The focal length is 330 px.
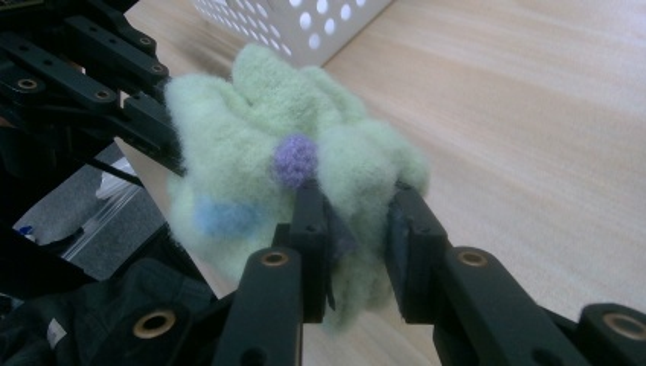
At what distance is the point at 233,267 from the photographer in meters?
0.112

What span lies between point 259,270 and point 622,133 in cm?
16.5

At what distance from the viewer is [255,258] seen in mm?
67

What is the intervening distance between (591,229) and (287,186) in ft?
0.398

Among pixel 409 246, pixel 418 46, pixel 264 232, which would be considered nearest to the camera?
pixel 409 246

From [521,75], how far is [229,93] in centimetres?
15.3

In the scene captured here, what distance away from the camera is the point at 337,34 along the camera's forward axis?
226 mm

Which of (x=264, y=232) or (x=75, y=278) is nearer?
(x=264, y=232)

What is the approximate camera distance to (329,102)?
101 millimetres

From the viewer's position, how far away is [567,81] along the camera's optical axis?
0.533 feet

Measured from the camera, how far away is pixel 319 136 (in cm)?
9.6

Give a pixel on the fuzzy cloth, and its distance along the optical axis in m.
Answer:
[305,153], 0.092 m

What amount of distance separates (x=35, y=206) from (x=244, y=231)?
74.54 inches

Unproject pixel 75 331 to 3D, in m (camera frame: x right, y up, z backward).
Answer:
(-0.219, -0.132, -0.291)

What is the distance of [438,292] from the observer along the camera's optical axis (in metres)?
0.072

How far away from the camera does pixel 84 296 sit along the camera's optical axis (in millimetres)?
322

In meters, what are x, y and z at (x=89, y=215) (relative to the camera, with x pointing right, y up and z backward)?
(-0.926, -0.131, -1.305)

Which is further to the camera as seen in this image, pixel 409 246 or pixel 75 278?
pixel 75 278
